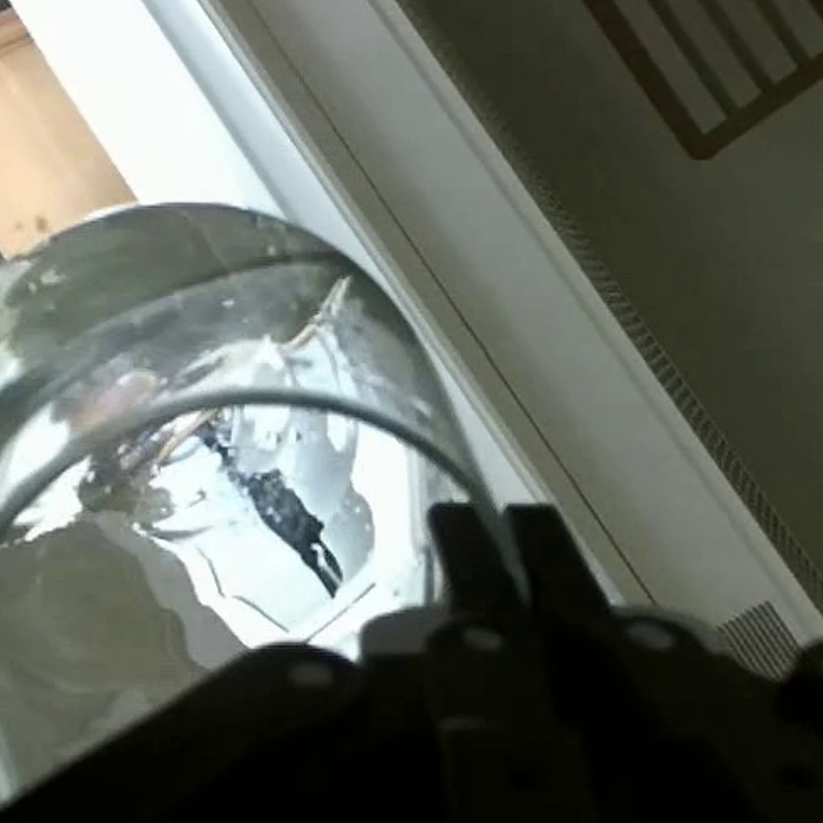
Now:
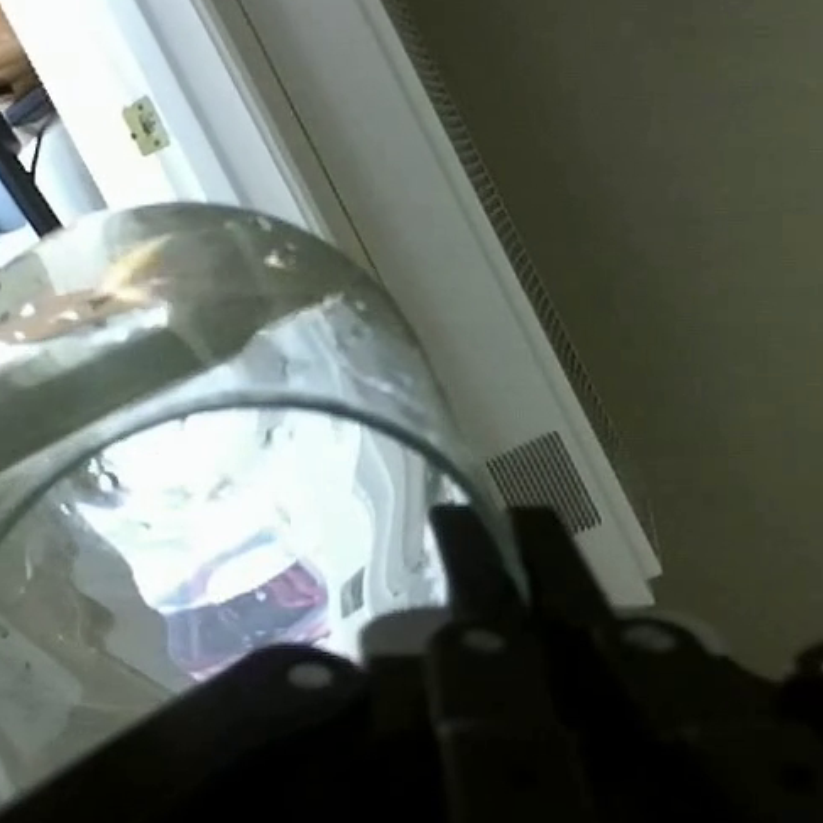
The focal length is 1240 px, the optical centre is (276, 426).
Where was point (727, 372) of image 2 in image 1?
out of view
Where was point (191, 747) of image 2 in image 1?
on the gripper
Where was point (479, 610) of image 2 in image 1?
on the gripper
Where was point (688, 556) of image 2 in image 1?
out of view
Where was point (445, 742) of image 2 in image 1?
on the gripper
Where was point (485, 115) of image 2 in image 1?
[649, 287]
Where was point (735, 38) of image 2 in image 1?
out of view
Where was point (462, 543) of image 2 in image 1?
on the gripper
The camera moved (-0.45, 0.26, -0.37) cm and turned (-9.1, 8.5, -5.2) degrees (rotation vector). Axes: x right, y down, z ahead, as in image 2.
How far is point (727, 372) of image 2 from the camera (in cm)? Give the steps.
Same point in image 1: out of view, so can't triangulate
Depth ~ 177.1 cm
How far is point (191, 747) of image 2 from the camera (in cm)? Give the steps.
Same point in image 1: it moves with the camera, so can't triangulate
Depth ~ 10.8 cm
